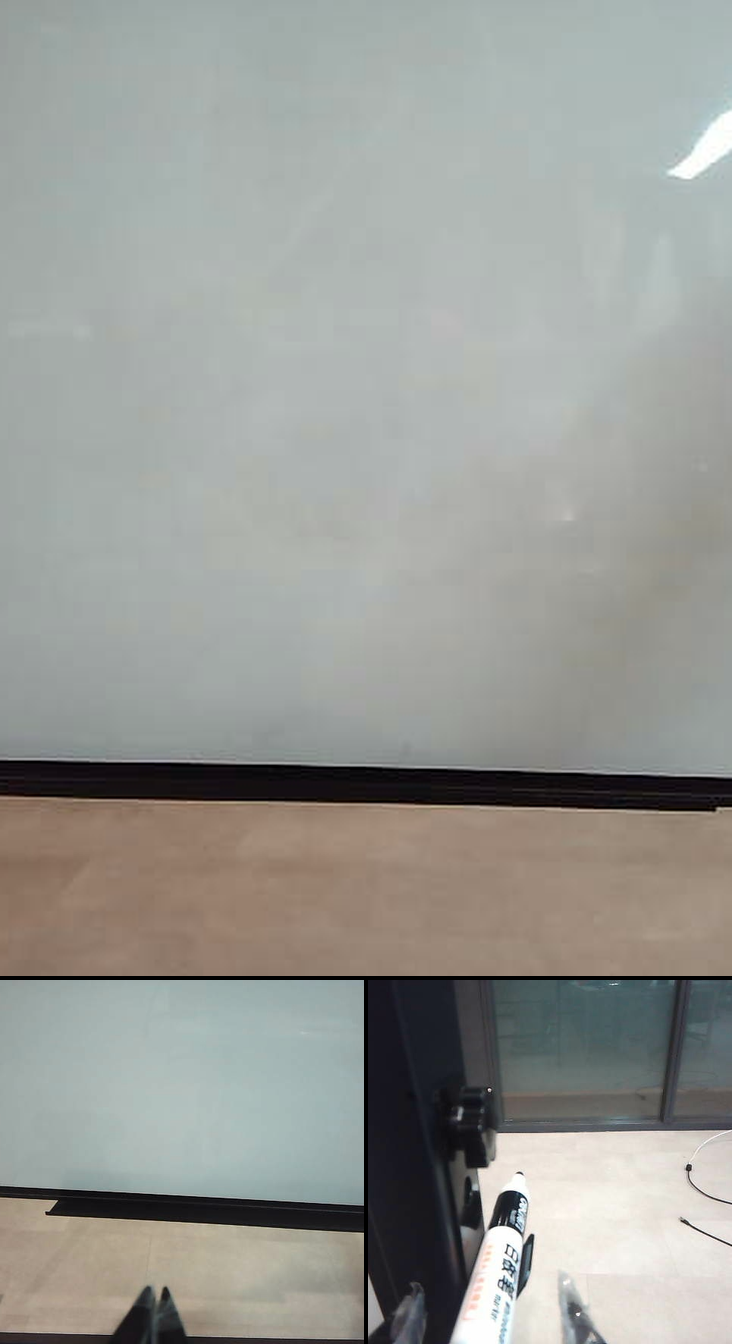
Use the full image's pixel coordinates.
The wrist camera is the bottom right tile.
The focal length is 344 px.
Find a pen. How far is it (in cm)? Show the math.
Position in the image: (498, 1272)
Edges: (478, 1254), (529, 1272)
Span in pixels = √((529 - 478)² + (1272 - 1254)²) = 54 px
Physical span ≈ 1.8 cm
Depth = focal length × physical span / span in pixels = 344 × 1.8 / 54 = 11.5 cm
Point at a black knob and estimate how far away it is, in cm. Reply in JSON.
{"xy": [471, 1125], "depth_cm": 8.6}
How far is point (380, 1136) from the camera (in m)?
0.080
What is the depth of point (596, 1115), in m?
2.086
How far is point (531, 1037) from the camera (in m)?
1.883
